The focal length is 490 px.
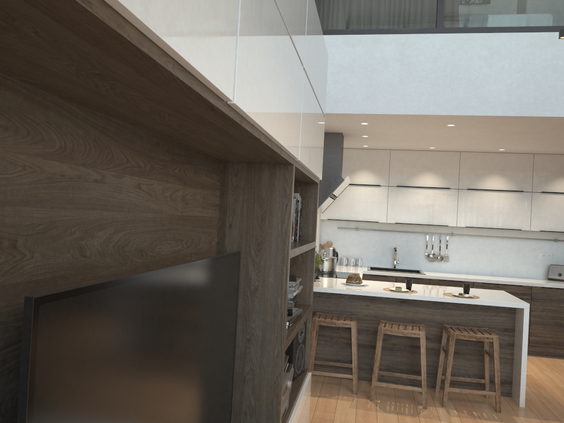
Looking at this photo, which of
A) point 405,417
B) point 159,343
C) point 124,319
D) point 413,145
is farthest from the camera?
point 413,145

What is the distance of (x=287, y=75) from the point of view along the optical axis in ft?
5.55

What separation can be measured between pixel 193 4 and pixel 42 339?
593 millimetres

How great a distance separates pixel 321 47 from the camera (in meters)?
2.66

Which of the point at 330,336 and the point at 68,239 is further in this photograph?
the point at 330,336

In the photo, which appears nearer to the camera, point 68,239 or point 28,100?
point 28,100

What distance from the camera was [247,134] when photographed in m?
1.34

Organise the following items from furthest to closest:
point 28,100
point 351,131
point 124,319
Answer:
point 351,131, point 124,319, point 28,100

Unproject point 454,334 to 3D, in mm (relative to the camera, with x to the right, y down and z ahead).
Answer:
(1386, 987, 3933)

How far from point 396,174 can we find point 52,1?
19.7 feet

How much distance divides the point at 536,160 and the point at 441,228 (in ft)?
4.60

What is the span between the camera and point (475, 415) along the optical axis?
3.78 metres

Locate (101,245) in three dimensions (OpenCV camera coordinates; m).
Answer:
(-0.44, 0.08, 1.19)

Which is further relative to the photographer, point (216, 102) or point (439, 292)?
point (439, 292)

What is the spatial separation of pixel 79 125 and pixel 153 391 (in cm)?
66

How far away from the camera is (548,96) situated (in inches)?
159

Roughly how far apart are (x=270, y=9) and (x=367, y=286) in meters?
3.56

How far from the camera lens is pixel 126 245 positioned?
1.31m

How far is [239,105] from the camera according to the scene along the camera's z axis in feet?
3.64

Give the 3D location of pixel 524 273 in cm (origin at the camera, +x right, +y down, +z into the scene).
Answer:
(311, 79, 627)

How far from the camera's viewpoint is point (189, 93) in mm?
913

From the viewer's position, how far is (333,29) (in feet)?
14.4

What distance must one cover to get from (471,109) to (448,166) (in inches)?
82.5
